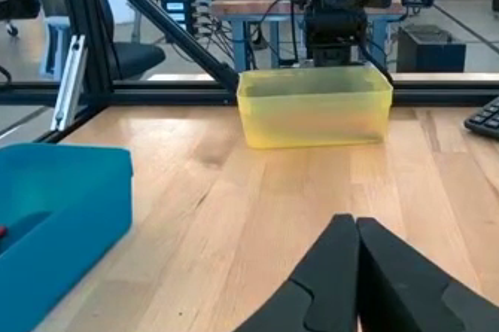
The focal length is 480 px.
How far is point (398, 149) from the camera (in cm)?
59.1
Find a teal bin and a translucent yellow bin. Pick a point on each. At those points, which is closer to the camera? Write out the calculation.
Teal bin: pixel (48, 189), depth: about 44.1 cm
Translucent yellow bin: pixel (307, 106), depth: about 57.6 cm
Comparison: 44.1 < 57.6
Closer to the camera: teal bin
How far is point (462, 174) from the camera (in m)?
0.527
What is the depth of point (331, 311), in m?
0.063
